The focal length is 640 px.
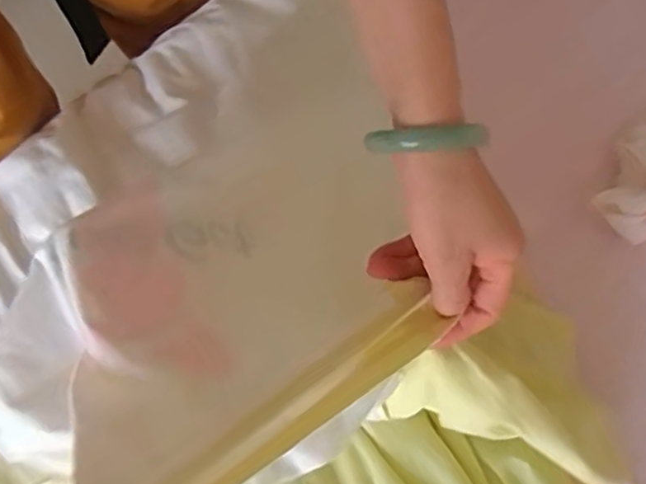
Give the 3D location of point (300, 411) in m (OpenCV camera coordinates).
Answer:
(-0.011, 0.091, 0.354)

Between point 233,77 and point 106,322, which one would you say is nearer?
point 106,322

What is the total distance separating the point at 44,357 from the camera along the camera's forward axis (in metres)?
0.489

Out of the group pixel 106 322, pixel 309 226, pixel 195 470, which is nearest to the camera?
pixel 195 470

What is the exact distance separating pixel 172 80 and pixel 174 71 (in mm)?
13

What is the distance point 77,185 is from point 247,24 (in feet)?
0.789

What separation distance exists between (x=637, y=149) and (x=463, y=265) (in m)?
0.361

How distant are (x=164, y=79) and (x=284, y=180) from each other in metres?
0.217

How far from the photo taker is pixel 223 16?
2.311 ft

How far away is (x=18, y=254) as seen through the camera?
60.8cm

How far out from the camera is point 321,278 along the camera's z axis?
1.661 feet

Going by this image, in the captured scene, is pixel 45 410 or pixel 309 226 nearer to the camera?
pixel 45 410

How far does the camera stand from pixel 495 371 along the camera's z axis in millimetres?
396

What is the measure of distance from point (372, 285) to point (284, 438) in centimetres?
17.6

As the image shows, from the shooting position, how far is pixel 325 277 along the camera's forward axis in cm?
50.6

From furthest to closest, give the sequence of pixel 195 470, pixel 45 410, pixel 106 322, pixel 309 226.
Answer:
pixel 309 226 → pixel 45 410 → pixel 106 322 → pixel 195 470

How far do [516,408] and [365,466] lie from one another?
141 mm

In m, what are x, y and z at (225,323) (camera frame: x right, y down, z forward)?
(-0.069, 0.060, 0.489)

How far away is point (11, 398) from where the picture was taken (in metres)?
0.477

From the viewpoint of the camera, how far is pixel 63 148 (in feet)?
2.083

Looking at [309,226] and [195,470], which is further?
[309,226]

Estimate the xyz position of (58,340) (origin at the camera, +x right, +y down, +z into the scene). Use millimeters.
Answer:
(-187, 70, 495)

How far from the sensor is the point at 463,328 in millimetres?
379
